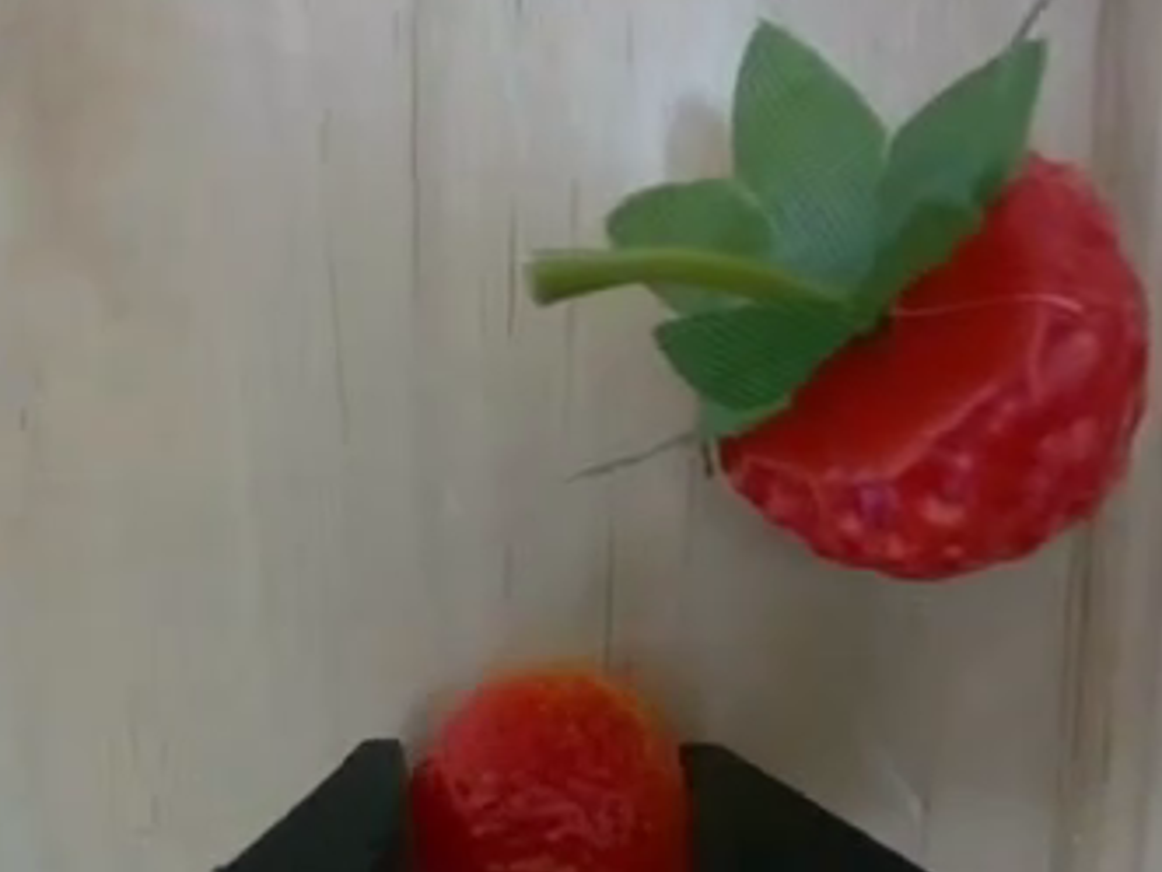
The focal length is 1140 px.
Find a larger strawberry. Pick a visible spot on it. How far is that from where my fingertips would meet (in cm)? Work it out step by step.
Where the fingertips would meet: pixel (541, 794), depth: about 11.0 cm
Larger strawberry: pixel (904, 344), depth: about 7.6 cm
Forward = object depth - fingertip depth = 7.6 - 11.0 = -3.4 cm
Right of the fingertips: about 2.1 cm
Down from the fingertips: about -3.6 cm
Total distance = sqrt(forward^2 + right^2 + down^2) = sqrt((-3.4)^2 + 2.1^2 + (-3.6)^2) = 5.4 cm
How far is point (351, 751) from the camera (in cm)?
11.1
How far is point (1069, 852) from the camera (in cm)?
10.9
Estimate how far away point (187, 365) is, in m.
0.10
